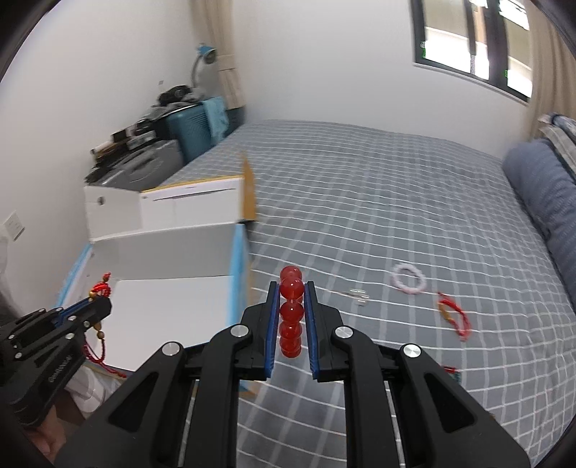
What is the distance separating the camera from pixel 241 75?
41.43 inches

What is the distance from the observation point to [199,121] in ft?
3.059

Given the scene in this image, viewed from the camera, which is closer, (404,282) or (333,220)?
(404,282)

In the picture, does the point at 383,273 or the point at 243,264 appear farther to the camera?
the point at 383,273

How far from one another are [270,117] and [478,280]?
127.1cm

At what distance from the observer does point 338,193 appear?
63.4cm

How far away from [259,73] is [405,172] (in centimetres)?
96.9

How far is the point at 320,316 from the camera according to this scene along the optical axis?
0.086m

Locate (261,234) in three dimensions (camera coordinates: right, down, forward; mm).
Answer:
(-71, 1, 497)

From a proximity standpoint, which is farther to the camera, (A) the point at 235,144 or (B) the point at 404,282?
(A) the point at 235,144

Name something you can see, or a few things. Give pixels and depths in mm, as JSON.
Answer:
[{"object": "grey checked bedspread", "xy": [360, 215], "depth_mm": 540}, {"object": "teal suitcase", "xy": [187, 131], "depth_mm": 892}]

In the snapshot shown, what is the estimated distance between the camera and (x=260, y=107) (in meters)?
1.160

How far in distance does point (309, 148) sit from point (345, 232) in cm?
55.5

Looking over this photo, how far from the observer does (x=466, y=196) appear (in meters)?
0.598

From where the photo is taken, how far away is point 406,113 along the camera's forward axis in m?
0.886

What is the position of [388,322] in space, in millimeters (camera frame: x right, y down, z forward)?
(146, 137, 302)

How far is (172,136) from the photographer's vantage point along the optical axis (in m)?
0.896

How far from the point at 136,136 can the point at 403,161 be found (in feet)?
3.866
